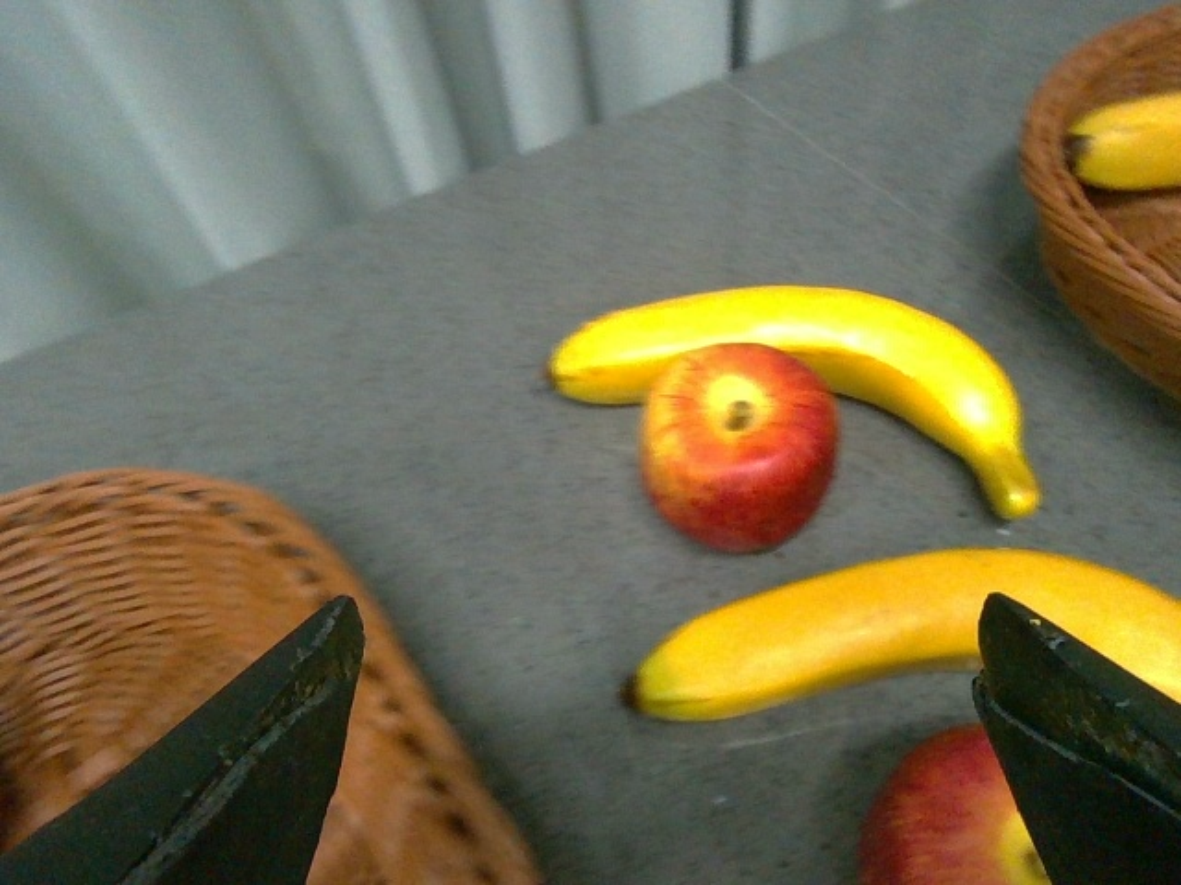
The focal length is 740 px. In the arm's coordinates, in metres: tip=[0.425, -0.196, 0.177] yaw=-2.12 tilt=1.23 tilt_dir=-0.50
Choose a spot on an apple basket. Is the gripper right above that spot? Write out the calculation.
Apple basket: pixel (1109, 244)
Spot straight below the gripper: (682, 857)
Gap right in the image ~ 0.172 m
Gap up in the image ~ 0.181 m
Image right, in the arm's axes = (cos(yaw), sin(yaw)) = (cos(-2.12), sin(-2.12)) = (-0.522, -0.853)
Image up, in the arm's axes = (-sin(yaw), cos(yaw)) = (0.853, -0.522)
Move = gap right * image right + gap up * image up = 0.172 * (-0.522, -0.853) + 0.181 * (0.853, -0.522) = (0.065, -0.241) m
New position = tip + move = (0.425, -0.196) + (0.065, -0.241) = (0.490, -0.437) m
Distance to move = sqrt(0.065**2 + (-0.241)**2) = 0.250 m
Lined up (within 0.02 m)? 0.250 >= 0.02, so no
